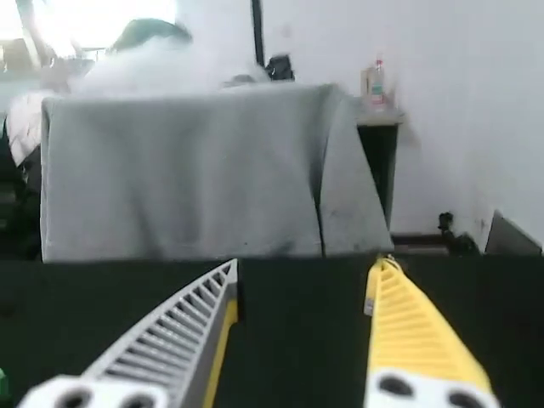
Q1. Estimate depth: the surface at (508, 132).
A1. 1311 millimetres.

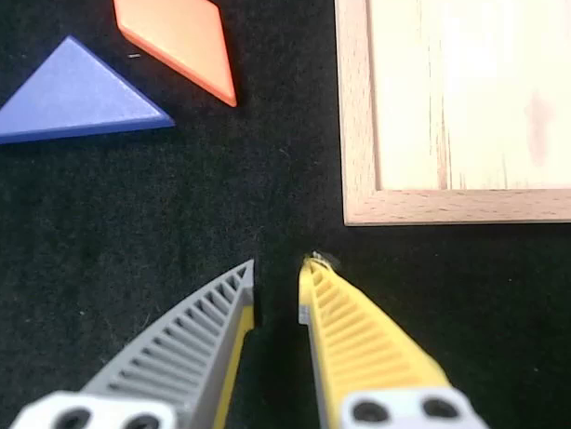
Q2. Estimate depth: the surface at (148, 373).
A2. 84 millimetres.

